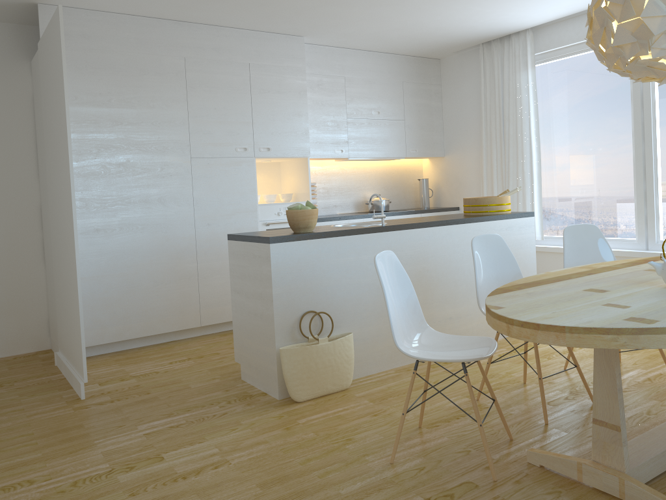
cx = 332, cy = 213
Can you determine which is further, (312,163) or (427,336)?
(312,163)

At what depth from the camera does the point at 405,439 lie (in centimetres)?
273

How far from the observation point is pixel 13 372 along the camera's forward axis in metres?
4.22

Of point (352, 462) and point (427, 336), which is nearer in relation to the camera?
point (352, 462)

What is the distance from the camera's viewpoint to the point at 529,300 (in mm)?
2227

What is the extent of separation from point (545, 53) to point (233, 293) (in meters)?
3.97

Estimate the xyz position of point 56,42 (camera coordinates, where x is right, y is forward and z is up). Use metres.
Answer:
(-1.74, 3.61, 1.07)

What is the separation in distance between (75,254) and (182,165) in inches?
60.5

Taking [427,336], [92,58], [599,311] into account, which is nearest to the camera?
[599,311]

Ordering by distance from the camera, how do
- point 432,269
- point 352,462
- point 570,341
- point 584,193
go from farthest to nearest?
point 584,193 > point 432,269 > point 352,462 > point 570,341

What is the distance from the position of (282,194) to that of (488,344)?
11.3ft

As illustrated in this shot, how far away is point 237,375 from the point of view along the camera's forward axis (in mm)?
3842

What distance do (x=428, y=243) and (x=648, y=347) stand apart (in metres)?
2.29

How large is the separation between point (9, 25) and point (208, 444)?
3.84m

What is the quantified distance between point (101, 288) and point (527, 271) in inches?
133

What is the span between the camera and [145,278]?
4.69 meters

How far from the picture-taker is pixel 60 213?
12.8 feet

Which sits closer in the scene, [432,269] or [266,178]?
[432,269]

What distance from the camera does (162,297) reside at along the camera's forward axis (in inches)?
188

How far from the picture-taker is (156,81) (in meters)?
4.75

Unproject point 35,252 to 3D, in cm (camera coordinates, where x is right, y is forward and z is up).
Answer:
(-248, 479, -33)

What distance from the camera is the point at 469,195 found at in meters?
6.56

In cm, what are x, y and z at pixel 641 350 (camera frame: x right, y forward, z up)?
(211, 393, -93)
